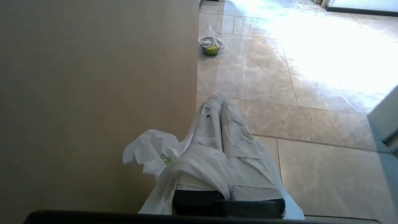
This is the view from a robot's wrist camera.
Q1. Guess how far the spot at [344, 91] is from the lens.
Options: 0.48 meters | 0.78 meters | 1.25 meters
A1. 1.25 meters

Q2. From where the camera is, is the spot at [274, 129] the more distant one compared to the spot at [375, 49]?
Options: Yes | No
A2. No

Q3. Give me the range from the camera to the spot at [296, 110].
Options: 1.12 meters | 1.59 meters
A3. 1.12 meters

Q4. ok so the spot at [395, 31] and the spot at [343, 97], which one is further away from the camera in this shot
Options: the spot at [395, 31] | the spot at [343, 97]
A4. the spot at [395, 31]

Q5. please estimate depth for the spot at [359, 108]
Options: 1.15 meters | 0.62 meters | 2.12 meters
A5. 1.15 meters

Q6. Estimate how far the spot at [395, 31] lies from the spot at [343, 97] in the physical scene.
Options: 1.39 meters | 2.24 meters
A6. 1.39 meters

